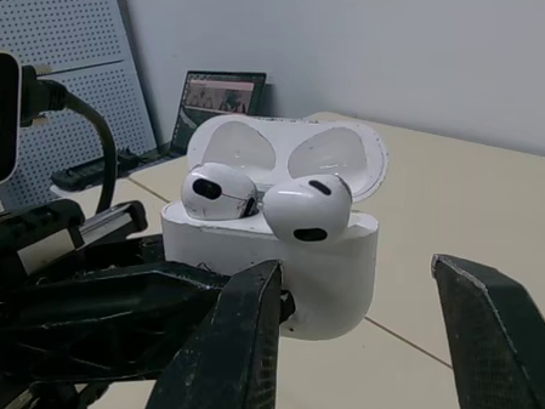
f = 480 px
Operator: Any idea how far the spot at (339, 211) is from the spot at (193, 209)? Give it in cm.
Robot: 3.8
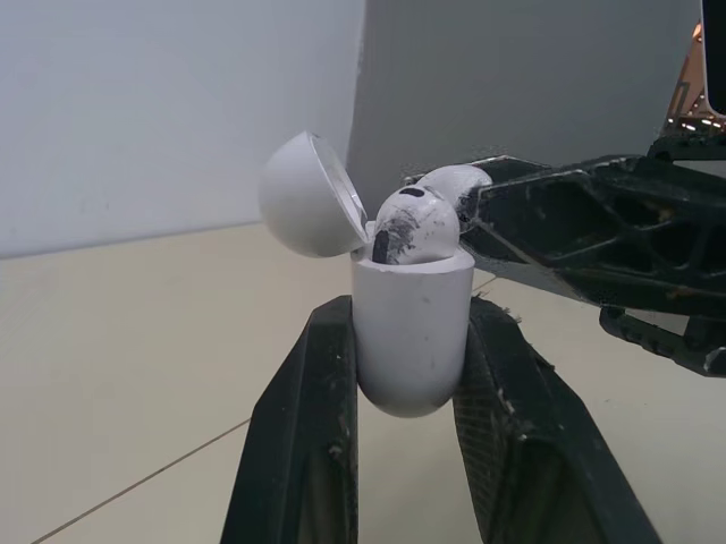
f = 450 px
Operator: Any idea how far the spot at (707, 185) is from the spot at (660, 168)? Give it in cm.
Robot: 0.8
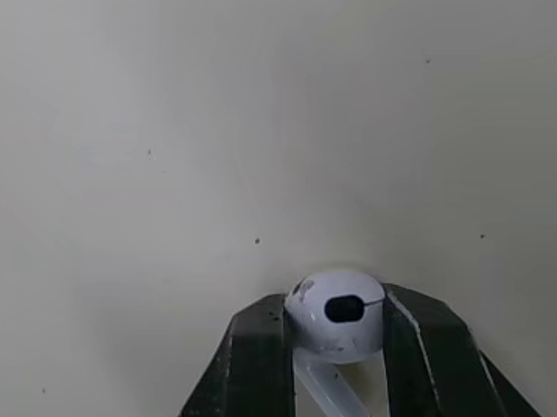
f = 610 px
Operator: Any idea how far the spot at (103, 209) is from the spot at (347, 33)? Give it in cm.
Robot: 5.1
